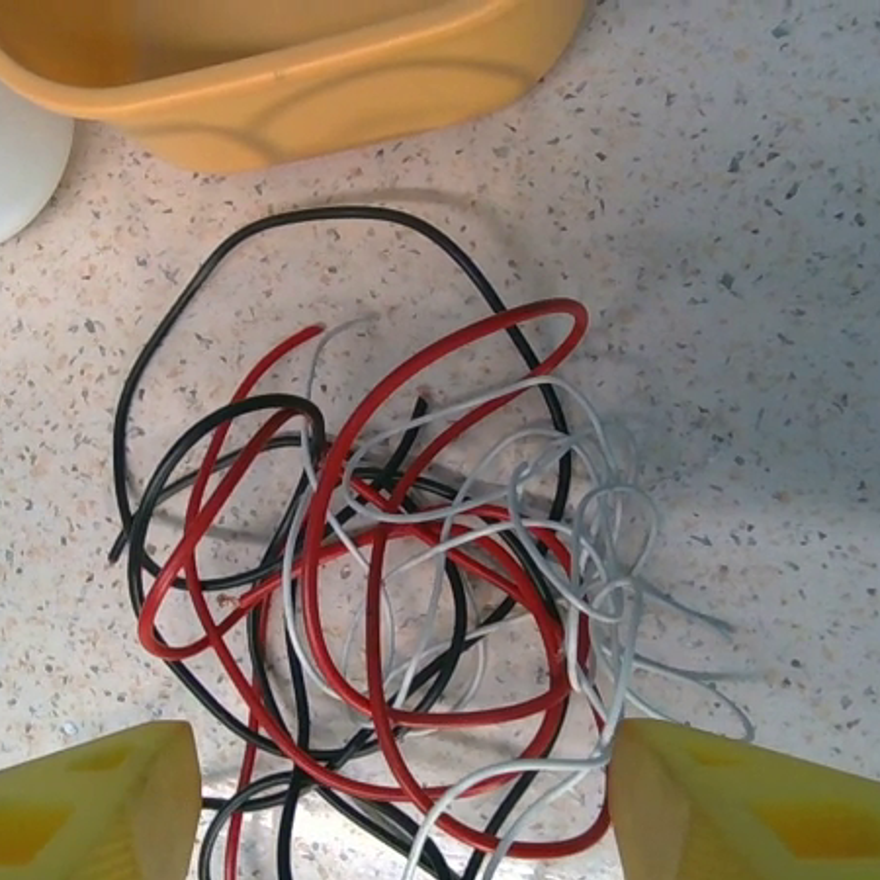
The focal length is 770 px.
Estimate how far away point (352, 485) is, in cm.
20.1
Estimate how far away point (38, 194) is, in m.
0.23
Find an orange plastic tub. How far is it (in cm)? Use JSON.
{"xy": [225, 87], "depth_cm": 16.4}
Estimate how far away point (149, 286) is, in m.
0.24
